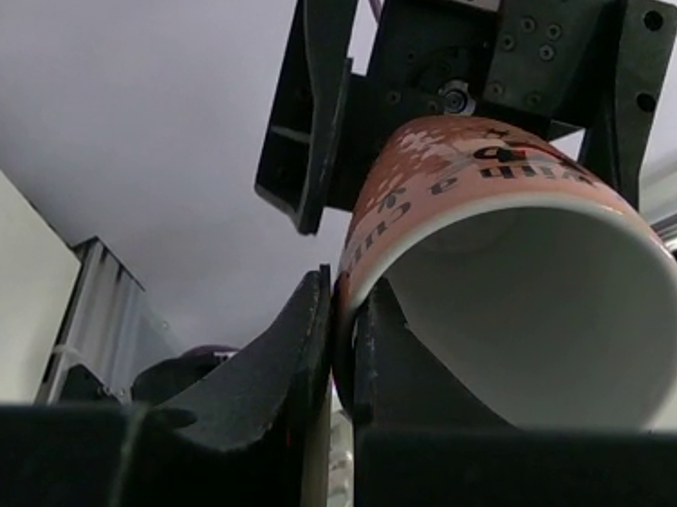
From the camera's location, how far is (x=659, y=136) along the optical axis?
2.859ft

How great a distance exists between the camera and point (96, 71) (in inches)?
27.35

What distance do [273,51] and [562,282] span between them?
59.1cm

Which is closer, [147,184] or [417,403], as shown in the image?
[417,403]

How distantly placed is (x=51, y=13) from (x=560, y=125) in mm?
560

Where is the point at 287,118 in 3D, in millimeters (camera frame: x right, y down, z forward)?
(-18, -48, 248)

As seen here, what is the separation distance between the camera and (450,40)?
264 millimetres

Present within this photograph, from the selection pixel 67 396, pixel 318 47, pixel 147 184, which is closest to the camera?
pixel 318 47

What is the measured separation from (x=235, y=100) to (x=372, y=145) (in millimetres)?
507

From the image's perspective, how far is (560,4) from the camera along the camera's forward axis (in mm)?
246

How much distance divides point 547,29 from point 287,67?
0.095m

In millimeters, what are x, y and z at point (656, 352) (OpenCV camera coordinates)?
(65, 20, 143)

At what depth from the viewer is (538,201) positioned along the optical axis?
0.119 m

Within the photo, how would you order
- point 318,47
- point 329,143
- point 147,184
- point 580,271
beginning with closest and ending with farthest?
point 580,271 → point 329,143 → point 318,47 → point 147,184

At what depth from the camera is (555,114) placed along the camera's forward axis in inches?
9.95

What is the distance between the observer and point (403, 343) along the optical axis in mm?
103

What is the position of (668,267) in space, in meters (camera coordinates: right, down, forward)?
(0.061, 0.003, 0.128)

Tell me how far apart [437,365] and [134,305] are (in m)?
0.777

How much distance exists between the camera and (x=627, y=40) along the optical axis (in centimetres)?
23.1

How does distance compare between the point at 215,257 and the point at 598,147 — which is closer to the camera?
the point at 598,147

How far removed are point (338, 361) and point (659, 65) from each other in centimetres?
19.1

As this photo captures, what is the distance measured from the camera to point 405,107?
10.04 inches

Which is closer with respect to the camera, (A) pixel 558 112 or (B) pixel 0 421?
(B) pixel 0 421
